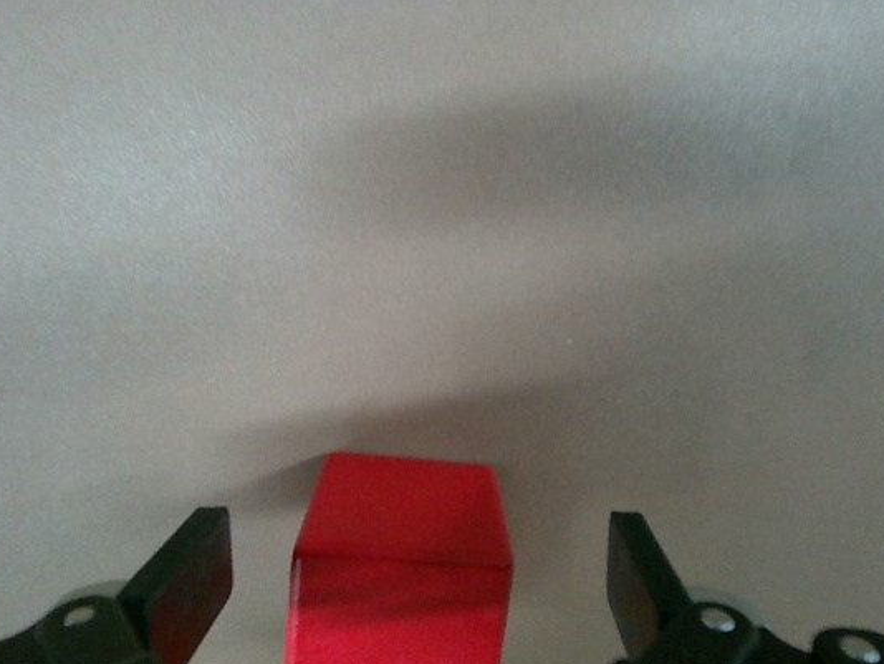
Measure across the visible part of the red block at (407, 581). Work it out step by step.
Physical span ≈ 4.9 cm
Edge pixels: (291, 574), (509, 588)
Span in pixels = √((509 - 291)² + (588 - 574)²) = 218 px
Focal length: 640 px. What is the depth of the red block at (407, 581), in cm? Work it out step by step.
Distance = focal length × physical span / span in pixels = 640 × 4.9 / 218 = 14.4 cm
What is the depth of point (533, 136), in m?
0.173
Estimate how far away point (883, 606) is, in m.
0.206
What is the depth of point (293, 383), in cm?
18.5
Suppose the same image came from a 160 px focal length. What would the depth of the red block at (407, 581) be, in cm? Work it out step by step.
Distance = focal length × physical span / span in pixels = 160 × 4.9 / 218 = 3.6 cm
